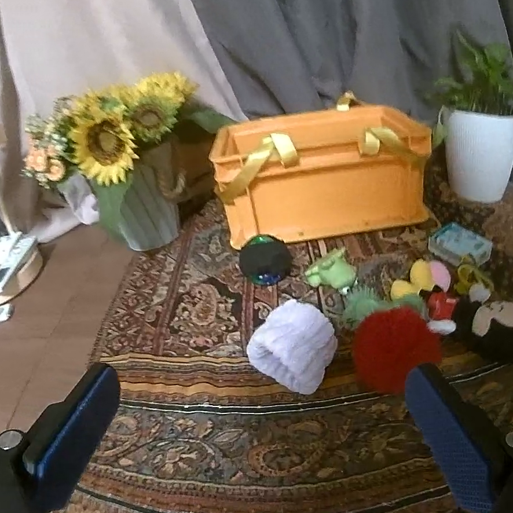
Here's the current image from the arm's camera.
the lilac rolled cloth width across: 0.068 metres
the dark ball width across: 0.060 metres
farther item, the sunflower vase vs the dark ball: the sunflower vase
the black mouse plush camera depth: 0.252 metres
the patterned rug-the orange crate closer to camera: the patterned rug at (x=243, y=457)
front-most of the small blue box, the lilac rolled cloth: the lilac rolled cloth
